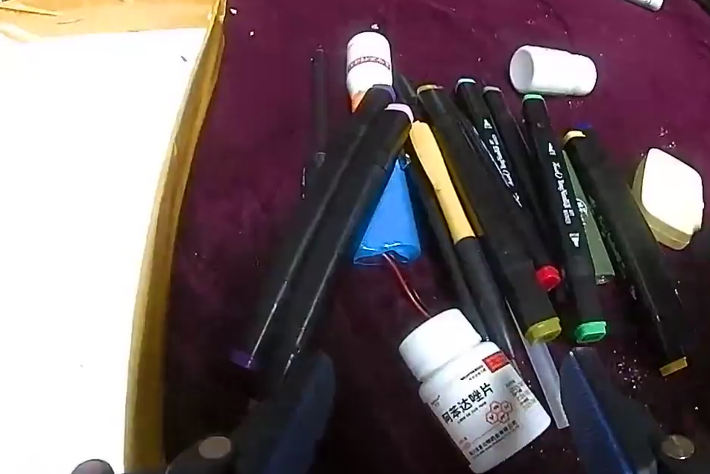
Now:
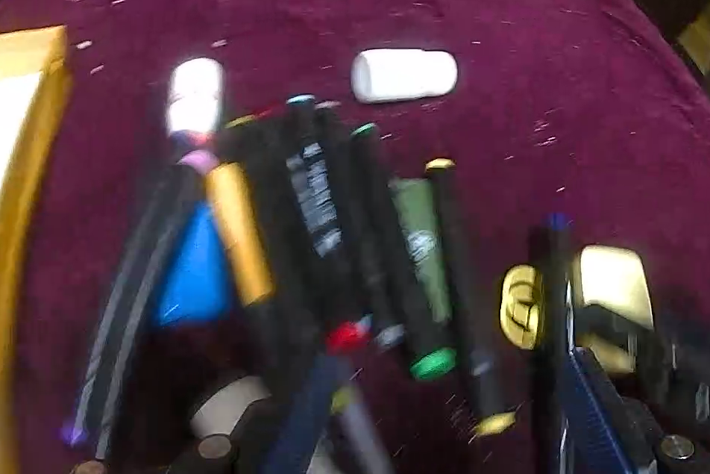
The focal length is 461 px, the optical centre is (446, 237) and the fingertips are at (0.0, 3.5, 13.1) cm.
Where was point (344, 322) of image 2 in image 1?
[546, 264]
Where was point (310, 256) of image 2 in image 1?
[509, 205]
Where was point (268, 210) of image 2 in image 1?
[463, 164]
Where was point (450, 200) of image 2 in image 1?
[612, 177]
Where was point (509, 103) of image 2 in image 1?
[636, 109]
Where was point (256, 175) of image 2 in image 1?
[449, 133]
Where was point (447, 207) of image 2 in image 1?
[610, 183]
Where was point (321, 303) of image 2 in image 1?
[525, 244]
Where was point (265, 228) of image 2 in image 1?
[468, 176]
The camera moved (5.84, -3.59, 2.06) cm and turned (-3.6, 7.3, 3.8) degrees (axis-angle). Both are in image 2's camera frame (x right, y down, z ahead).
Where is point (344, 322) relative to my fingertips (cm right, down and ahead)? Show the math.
Match in image 1: (546, 264)
Lens distortion: small
Corrected for the turn = (546, 264) rotated by (3.6, -7.3, -3.8) degrees = (486, 230)
Parallax in x = 486 − 344 = 142 px
Pixels from centre = 486 − 446 = 40 px
Depth = (focal length × move right − pixels from centre × move ahead) ÷ parallax = (461 × 5.84 − 40 × 2.06) ÷ 142 = (2692.24 − 82.4) ÷ 142 = 2609.84 ÷ 142 = 18.4 cm
Right of the camera ≈ -4.2 cm
Down from the camera ≈ 3.5 cm
Offset = (right, down, depth) − fingertips = (-4.2, 3.5, 18.4) − (0.0, 3.5, 13.1) = (-4.2, 0.0, 5.3) cm
Between the fingers? no
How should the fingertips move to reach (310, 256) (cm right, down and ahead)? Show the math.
Match in image 1: (509, 205)
Lens distortion: small
Corrected for the turn = (509, 205) rotated by (3.6, -7.3, -3.8) degrees = (447, 174)
Parallax in x = 447 − 310 = 137 px
Pixels from centre = 447 − 446 = 1 px
Depth = (focal length × move right − pixels from centre × move ahead) ÷ parallax = (461 × 5.84 − 1 × 2.06) ÷ 137 = (2692.24 − 2.06) ÷ 137 = 2690.18 ÷ 137 = 19.6 cm
Right of the camera = (x − centre x) × depth ÷ focal length = (310 − 446) × 19.6 ÷ 461 = -5.8 cm
Down from the camera = (y − centre y) × depth ÷ focal length = (256 − 237) × 19.6 ÷ 461 = 0.8 cm
Offset = (right, down, depth) − fingertips = (-5.8, 0.8, 19.6) − (0.0, 3.5, 13.1) = (-5.8, -2.7, 6.5) cm
Between the fingers? no
